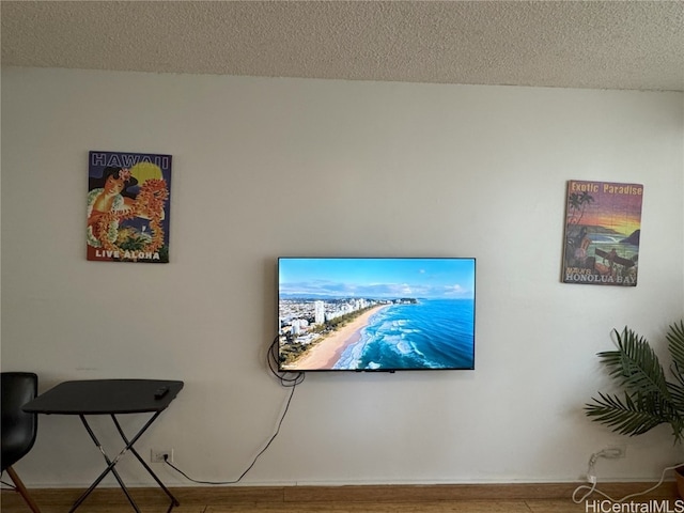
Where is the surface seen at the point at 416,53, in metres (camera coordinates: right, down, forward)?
(0.37, -1.01, 2.15)

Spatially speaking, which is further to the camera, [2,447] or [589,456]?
[589,456]

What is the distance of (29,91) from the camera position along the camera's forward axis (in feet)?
7.79

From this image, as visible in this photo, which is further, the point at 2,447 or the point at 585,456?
the point at 585,456

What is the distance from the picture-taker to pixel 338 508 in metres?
2.43

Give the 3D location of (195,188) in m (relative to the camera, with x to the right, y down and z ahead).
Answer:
(-0.83, -0.38, 2.43)

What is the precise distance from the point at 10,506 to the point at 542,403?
305 cm

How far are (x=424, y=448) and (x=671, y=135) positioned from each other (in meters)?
2.37

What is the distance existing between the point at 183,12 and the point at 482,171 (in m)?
1.73

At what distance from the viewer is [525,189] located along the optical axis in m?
2.53

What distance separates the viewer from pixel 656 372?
2.44 m

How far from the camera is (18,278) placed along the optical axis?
7.79 feet

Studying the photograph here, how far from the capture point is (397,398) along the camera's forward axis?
2520mm

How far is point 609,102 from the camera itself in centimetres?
255

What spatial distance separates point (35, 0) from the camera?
177 centimetres

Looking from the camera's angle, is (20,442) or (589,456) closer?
(20,442)

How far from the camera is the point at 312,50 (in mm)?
2137

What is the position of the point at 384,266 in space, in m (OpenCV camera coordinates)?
(0.23, 0.06, 2.39)

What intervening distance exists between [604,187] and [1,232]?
135 inches

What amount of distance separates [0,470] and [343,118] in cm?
247

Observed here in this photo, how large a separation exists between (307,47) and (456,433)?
227 centimetres
